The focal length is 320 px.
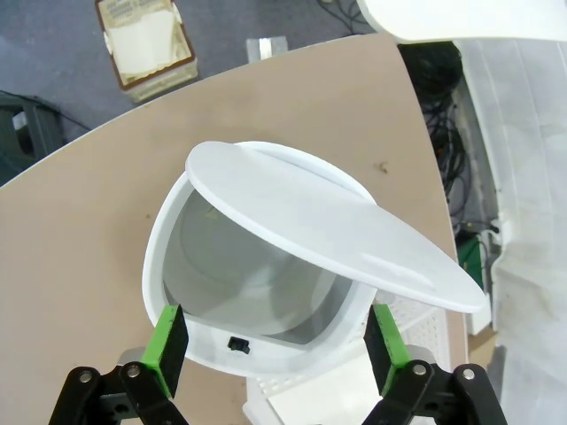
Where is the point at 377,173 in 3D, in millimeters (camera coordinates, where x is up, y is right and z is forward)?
(50, 98, 323)

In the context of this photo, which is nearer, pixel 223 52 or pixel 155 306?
pixel 155 306

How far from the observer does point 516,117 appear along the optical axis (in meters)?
1.05

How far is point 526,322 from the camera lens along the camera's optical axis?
4.172ft

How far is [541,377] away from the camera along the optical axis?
1215 millimetres

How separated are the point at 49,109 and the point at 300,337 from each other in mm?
1171

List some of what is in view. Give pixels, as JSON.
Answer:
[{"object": "tilted lid", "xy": [337, 229]}]

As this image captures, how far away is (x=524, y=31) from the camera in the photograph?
0.35m

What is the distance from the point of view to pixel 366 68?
0.995 ft

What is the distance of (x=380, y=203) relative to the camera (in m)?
0.33

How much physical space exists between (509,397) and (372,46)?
7.648 ft

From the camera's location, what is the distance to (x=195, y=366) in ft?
1.03

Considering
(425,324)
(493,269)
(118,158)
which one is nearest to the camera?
(118,158)

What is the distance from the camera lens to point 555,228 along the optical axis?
1.04m

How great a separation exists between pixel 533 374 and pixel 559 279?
68.0 cm

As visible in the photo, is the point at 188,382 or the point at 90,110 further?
the point at 90,110

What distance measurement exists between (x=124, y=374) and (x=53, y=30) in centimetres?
145.2

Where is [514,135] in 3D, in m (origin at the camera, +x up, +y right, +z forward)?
(0.373, 0.999, 1.104)
